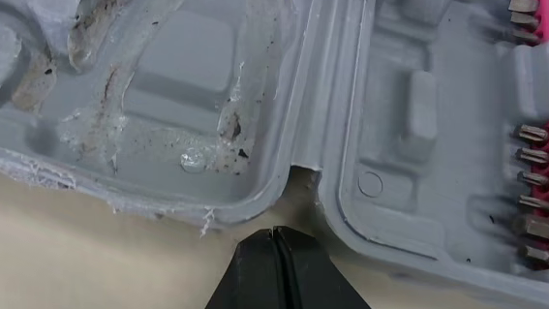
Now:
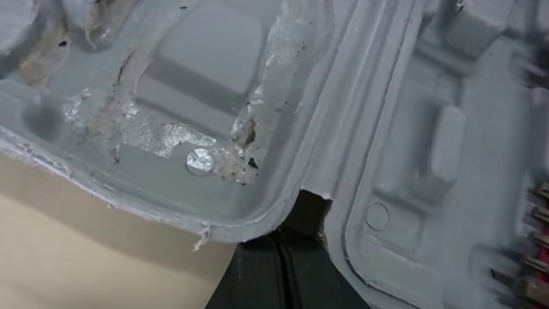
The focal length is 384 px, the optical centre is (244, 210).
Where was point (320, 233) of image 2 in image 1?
moved
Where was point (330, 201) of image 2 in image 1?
moved
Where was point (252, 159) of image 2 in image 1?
moved
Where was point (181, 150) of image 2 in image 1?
moved
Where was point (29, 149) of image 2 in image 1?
moved
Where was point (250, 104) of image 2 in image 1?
moved
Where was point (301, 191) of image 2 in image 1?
moved
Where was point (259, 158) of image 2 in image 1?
moved
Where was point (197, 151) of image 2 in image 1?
moved
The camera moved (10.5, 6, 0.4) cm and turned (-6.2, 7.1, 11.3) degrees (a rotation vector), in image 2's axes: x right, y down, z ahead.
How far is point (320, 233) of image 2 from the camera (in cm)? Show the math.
In image 1: it moved, so can't triangulate
Depth ≈ 8.9 cm
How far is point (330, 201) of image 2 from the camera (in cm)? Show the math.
In image 1: it moved, so can't triangulate
Depth ≈ 9.1 cm
